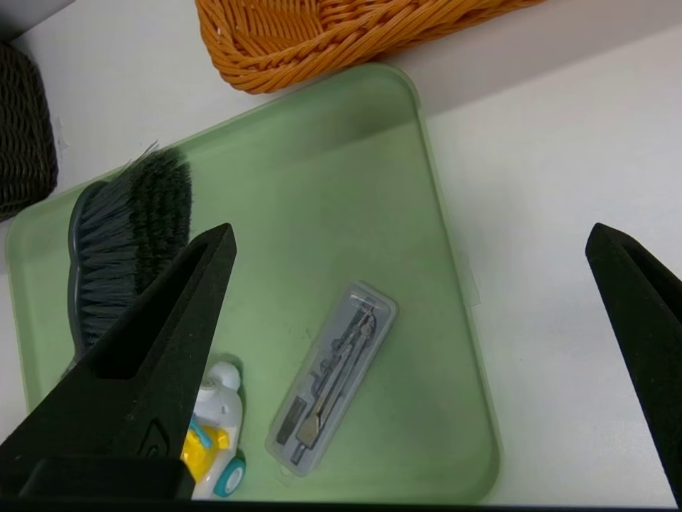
What is the true 3D distance from the case @ (x=334, y=377) to the surface at (x=248, y=214)? Tell me briefly.
Answer: Somewhere around 127 mm.
How far is the case @ (x=334, y=377) from where the picture was taken? Tell me briefly.
Answer: I'd estimate 282 mm.
Please tell me the depth of the orange basket @ (x=308, y=43) as seen from the camera. Tell me briefly.
Answer: That's 212 mm.
Camera distance of the brush @ (x=124, y=241)? Tell me briefly.
Answer: Depth: 301 mm.
Tell me the distance between the camera and the surface at (x=218, y=213). Tell me briefly.
Answer: Maybe 336 mm.
Along the viewing direction, how far away is the surface at (x=577, y=77)? Tell me briefly.
Answer: Close to 244 mm.
